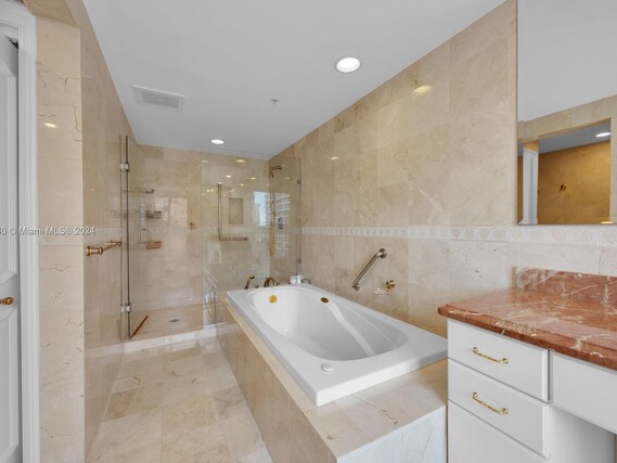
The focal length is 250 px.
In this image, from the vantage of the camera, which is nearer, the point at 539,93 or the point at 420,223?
the point at 539,93

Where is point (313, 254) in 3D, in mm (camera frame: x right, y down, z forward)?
(53, 259, 2867)

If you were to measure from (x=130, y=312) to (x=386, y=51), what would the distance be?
3206mm

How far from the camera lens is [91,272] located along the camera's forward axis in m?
1.34

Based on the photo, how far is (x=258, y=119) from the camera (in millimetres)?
2531

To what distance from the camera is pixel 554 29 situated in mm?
1104

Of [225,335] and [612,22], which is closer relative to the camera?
[612,22]

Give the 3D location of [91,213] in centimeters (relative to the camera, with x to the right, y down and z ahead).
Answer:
(-118, -10, 135)

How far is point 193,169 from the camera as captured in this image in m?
3.61

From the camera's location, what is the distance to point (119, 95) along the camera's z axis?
6.75 ft

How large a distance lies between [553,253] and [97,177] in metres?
2.38

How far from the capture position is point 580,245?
1044mm

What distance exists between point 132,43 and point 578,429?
2630 mm

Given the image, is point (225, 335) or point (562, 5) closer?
point (562, 5)

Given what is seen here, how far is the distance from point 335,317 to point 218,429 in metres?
1.06

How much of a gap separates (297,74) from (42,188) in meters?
1.61

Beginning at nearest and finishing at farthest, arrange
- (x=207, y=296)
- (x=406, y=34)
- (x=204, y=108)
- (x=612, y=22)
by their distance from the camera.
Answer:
1. (x=612, y=22)
2. (x=406, y=34)
3. (x=204, y=108)
4. (x=207, y=296)

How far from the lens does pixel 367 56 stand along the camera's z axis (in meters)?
1.64

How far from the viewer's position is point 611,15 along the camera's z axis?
983 millimetres

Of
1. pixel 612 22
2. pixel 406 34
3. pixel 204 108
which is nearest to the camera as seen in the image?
pixel 612 22

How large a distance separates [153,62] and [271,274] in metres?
2.39

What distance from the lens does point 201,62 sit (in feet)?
5.46

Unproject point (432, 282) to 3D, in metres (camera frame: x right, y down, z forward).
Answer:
(0.77, 0.32, 1.59)
